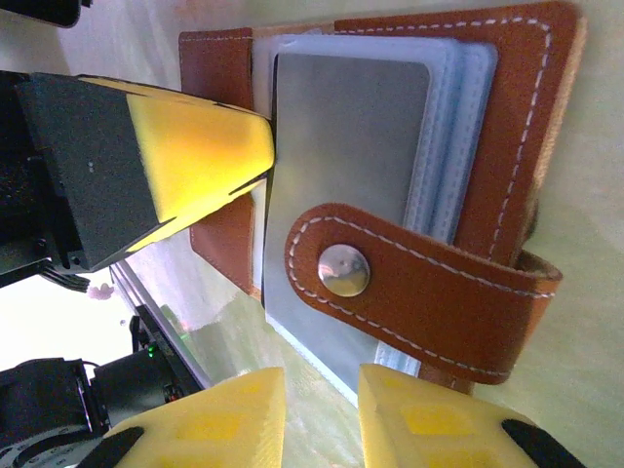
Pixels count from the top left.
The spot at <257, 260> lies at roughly 0.14 metres from the camera.
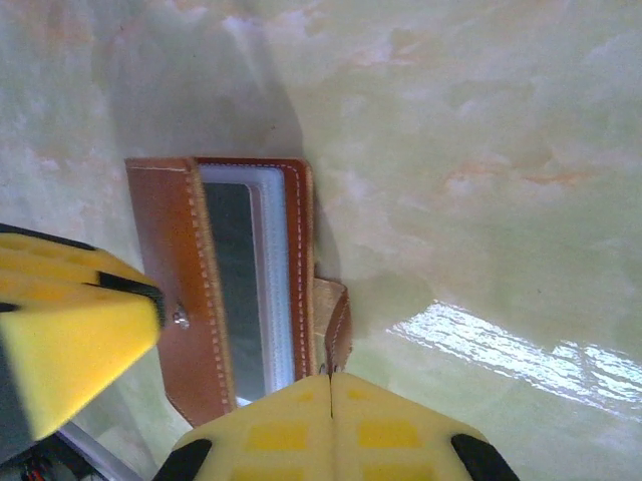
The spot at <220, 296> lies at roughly 0.13 metres from the camera.
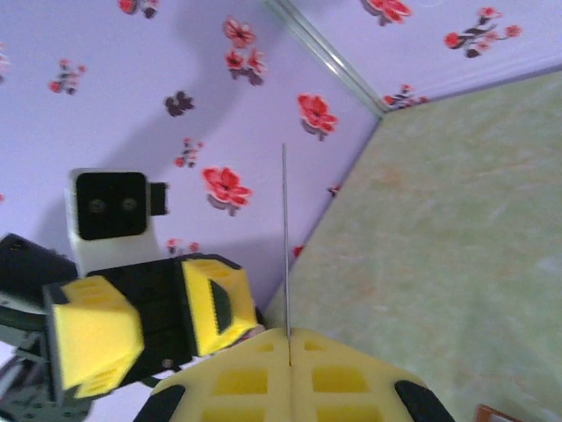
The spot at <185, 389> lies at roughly 0.06 metres from the camera.
